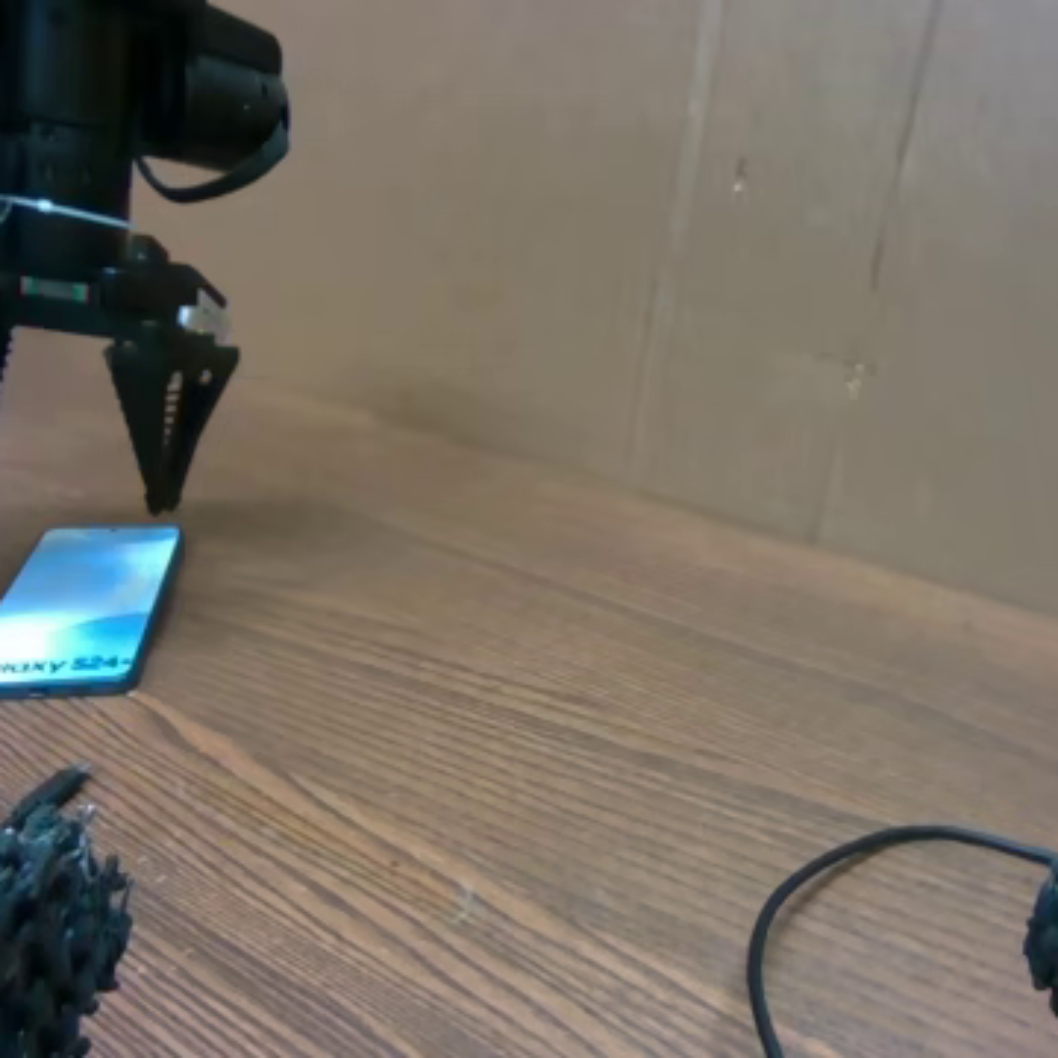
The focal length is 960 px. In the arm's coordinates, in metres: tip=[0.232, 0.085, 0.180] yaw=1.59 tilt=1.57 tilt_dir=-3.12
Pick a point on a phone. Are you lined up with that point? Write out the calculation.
Phone: pixel (63, 645)
Where the gripper would land if lowered vertically: below the image
Offset right in the image ~ -0.229 m
Offset up in the image ~ 0.299 m
Image right, in the arm's axes = (cos(yaw), sin(yaw)) = (cos(1.59), sin(1.59)) = (-0.019, 1.000)
Image up, in the arm's axes = (-sin(yaw), cos(yaw)) = (-1.000, -0.019)
Move = offset right * image right + offset up * image up = -0.229 * (-0.019, 1.000) + 0.299 * (-1.000, -0.019) = (-0.295, -0.235) m
Target = tip + move = (0.232, 0.085) + (-0.295, -0.235) = (-0.063, -0.150) m
Distance to move = sqrt((-0.295)**2 + (-0.235)**2) = 0.377 m
Lined up (within 0.02 m)? 0.377 >= 0.02, so no
